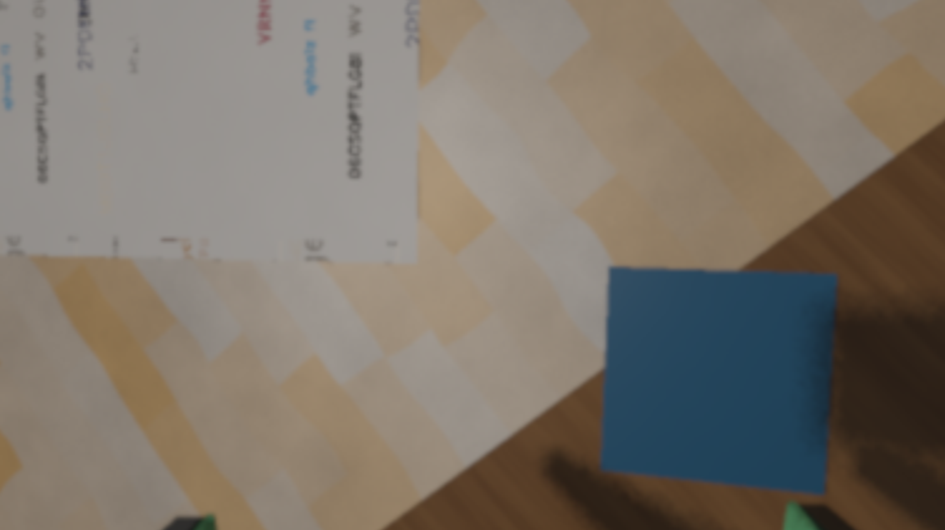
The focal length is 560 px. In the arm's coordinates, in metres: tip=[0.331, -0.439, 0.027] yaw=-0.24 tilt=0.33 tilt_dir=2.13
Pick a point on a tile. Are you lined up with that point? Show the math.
Tile: pixel (720, 375)
Going straight down, the gripper lands at: (568, 396)
Error right in the image ≈ 0.038 m
Error up in the image ≈ 0.007 m
Image right, in the arm's axes = (cos(yaw), sin(yaw)) = (cos(-0.24), sin(-0.24)) = (0.971, -0.238)
Image up, in the arm's axes = (-sin(yaw), cos(yaw)) = (0.238, 0.971)
Move = error right × image right + error up × image up = 0.038 × (0.971, -0.238) + 0.007 × (0.238, 0.971) = (0.039, -0.002) m
Target = tip + move = (0.331, -0.439) + (0.039, -0.002) = (0.370, -0.441) m
Length of the move = √(0.039² + (-0.002)²) = 0.039 m
Lined up (within 0.02 m)? 0.039 ≥ 0.02, so no
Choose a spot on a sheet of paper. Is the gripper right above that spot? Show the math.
Sheet of paper: pixel (144, 26)
Going straight down, the gripper lands at: (568, 396)
Error right in the image ≈ -0.134 m
Error up in the image ≈ 0.113 m
Image right, in the arm's axes = (cos(yaw), sin(yaw)) = (cos(-0.24), sin(-0.24)) = (0.971, -0.238)
Image up, in the arm's axes = (-sin(yaw), cos(yaw)) = (0.238, 0.971)
Move = error right × image right + error up × image up = -0.134 × (0.971, -0.238) + 0.113 × (0.238, 0.971) = (-0.103, 0.142) m
Target = tip + move = (0.331, -0.439) + (-0.103, 0.142) = (0.228, -0.297) m
Length of the move = √((-0.103)² + 0.142²) = 0.175 m
Lined up (within 0.02 m)? 0.175 ≥ 0.02, so no
